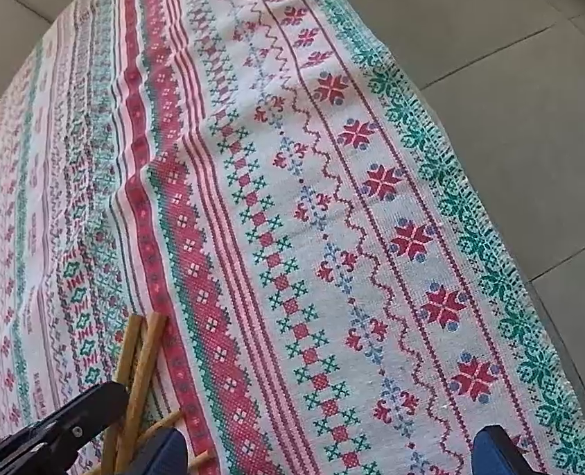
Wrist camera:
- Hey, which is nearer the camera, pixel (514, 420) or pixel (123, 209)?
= pixel (514, 420)
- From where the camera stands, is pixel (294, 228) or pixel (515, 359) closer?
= pixel (515, 359)
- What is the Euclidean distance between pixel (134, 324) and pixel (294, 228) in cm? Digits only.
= 9.9
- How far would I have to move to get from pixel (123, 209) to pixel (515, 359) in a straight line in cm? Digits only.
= 22.1
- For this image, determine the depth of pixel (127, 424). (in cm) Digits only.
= 19.1
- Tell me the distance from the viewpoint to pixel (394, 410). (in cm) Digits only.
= 14.5
